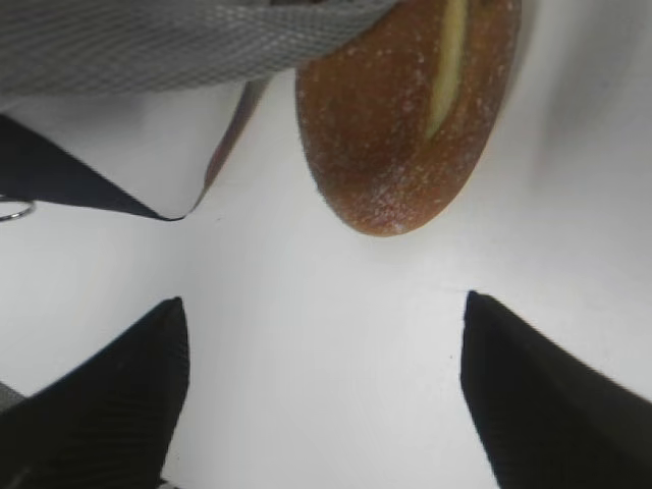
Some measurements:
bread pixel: x=408, y=113
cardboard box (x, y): not in the image
